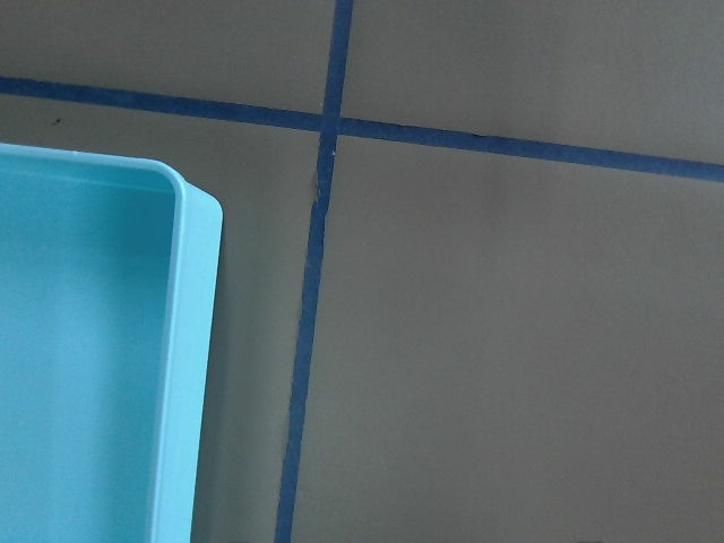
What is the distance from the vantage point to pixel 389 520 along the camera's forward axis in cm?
33.8

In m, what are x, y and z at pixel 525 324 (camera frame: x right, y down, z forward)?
(0.102, 0.034, 0.330)

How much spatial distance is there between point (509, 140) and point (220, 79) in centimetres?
17.9

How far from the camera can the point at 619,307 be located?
0.330m

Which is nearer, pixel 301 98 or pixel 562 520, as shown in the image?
pixel 301 98

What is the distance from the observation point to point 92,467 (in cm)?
32.6

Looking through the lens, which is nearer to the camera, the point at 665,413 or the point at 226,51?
the point at 226,51

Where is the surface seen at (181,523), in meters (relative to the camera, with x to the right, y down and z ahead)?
(-0.100, 0.140, 0.288)

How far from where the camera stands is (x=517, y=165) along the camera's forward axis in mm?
322

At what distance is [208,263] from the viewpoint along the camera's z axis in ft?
0.945

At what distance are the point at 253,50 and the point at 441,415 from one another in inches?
9.97

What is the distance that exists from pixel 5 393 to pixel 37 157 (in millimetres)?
185

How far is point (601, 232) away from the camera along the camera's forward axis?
1.070 feet

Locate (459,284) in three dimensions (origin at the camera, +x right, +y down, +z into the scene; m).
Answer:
(0.060, 0.009, 0.327)

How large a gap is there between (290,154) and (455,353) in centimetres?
16.1

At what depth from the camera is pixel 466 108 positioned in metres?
0.318

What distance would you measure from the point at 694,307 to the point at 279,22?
31.2 centimetres

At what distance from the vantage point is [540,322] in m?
0.330

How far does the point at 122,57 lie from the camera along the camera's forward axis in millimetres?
312

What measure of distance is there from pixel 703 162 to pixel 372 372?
0.801 feet
